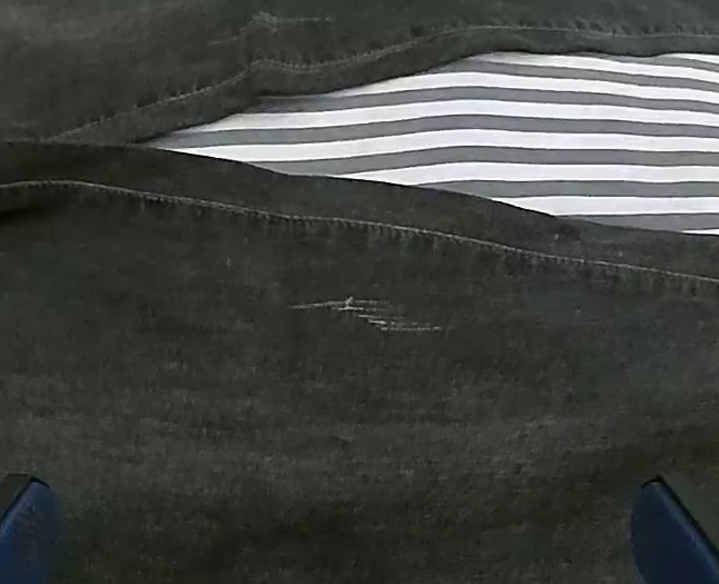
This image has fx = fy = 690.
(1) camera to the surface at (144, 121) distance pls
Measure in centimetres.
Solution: Maybe 30.0 cm.
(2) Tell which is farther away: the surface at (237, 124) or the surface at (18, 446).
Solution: The surface at (237, 124), it's more distant.
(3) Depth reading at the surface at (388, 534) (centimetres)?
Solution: The depth is 21.6 cm.
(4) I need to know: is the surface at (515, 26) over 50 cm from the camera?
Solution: No
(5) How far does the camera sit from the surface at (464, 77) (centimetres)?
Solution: The camera is 31.8 cm from the surface at (464, 77).
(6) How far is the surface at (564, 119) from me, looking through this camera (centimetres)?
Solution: Close to 30.9 cm.
